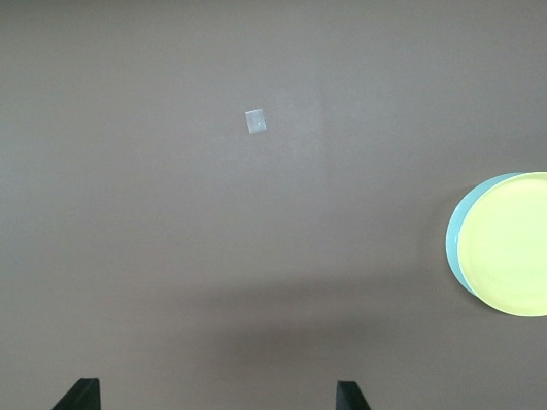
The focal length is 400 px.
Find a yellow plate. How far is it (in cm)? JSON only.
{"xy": [514, 236], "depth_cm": 51.5}
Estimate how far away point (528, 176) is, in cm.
49.6
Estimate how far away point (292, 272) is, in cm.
57.5
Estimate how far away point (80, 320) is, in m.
0.625
